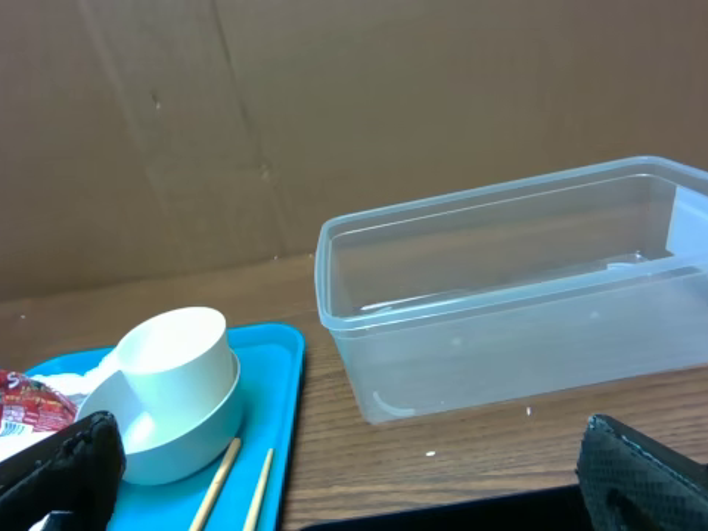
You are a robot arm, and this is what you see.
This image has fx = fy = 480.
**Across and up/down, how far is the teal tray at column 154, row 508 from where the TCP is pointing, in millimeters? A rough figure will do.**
Left: 130 mm; down: 208 mm.

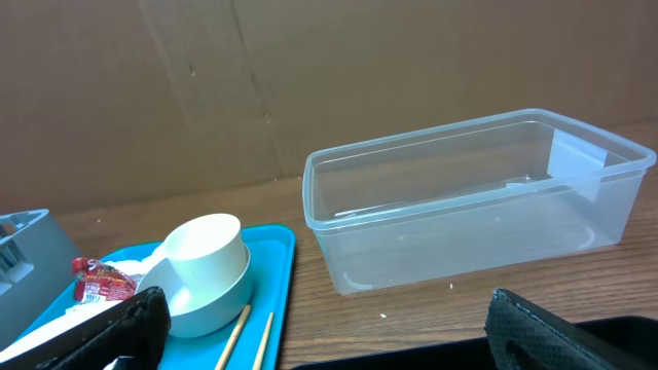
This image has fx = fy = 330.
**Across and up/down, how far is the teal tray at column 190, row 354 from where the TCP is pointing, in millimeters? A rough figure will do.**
Left: 130 mm; down: 207 mm.

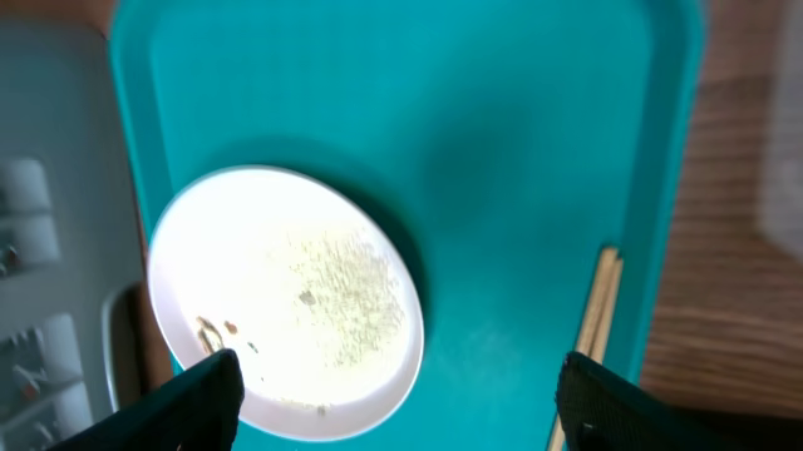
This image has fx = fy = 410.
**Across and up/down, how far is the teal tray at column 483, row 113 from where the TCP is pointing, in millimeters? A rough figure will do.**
Right: 44 mm; up: 36 mm.

